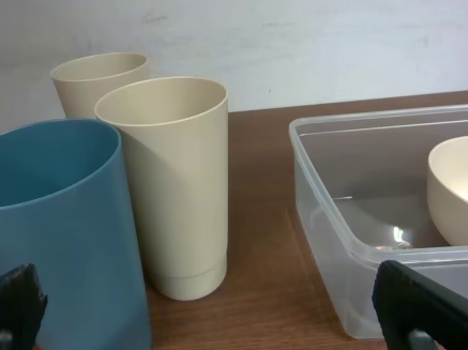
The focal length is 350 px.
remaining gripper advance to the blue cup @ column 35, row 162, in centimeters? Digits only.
14.1
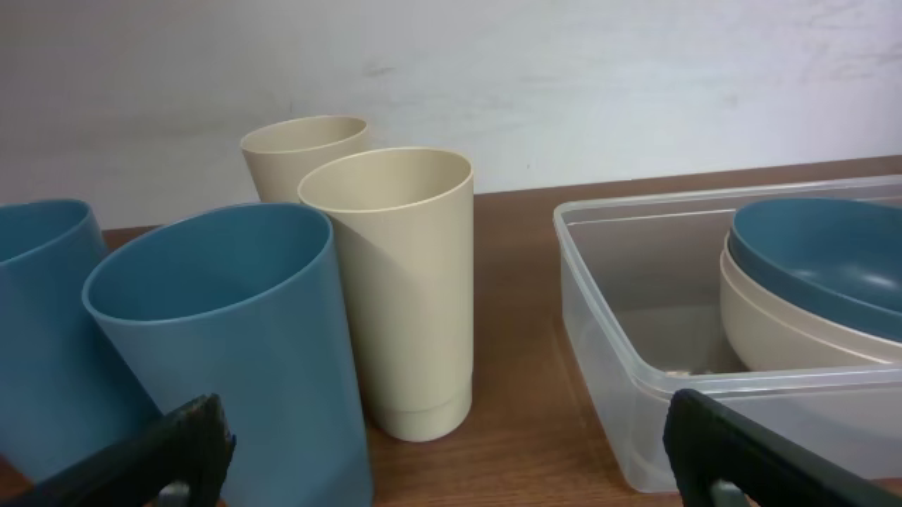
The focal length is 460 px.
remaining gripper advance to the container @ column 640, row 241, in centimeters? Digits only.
25.7
